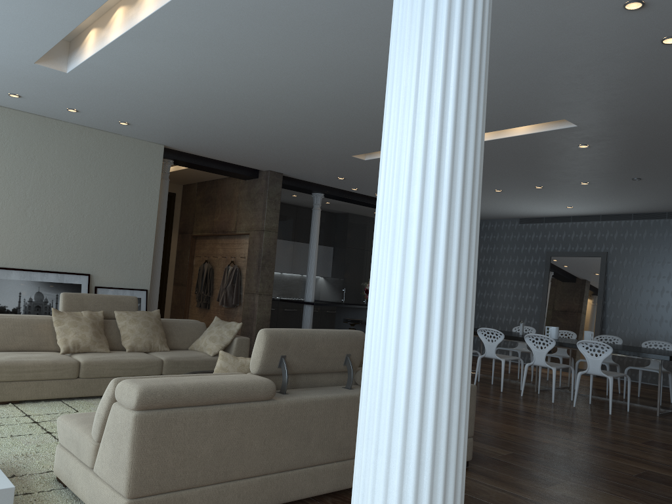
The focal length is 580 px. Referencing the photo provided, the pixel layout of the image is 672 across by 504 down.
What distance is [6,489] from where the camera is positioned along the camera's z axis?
2612 mm

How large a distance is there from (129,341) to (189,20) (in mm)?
3311

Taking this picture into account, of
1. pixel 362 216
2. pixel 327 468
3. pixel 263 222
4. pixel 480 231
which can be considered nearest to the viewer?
pixel 327 468

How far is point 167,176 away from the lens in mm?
8588

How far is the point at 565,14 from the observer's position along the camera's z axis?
11.8 ft

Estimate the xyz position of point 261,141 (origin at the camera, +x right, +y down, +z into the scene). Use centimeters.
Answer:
(-95, -141, 742)

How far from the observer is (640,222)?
10.4m

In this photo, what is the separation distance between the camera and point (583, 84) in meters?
4.71

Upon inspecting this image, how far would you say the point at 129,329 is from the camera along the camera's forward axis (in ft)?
19.6

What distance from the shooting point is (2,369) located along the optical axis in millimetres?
4797

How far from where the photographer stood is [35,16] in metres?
4.25

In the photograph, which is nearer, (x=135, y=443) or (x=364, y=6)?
(x=135, y=443)

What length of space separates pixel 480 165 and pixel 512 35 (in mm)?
3410

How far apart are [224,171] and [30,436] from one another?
5749 mm

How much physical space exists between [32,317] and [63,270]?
65.6 inches

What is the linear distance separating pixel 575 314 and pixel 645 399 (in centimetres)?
294

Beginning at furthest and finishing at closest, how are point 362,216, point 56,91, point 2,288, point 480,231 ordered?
point 362,216
point 480,231
point 2,288
point 56,91

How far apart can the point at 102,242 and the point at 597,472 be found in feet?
20.2

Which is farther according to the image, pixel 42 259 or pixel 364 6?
pixel 42 259

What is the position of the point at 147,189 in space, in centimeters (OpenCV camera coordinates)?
(-257, -84, 792)

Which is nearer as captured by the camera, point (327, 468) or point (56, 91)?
point (327, 468)

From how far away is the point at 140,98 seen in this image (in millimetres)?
6030

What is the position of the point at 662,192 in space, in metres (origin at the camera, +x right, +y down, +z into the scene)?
(4.80, -0.87, 8.56)
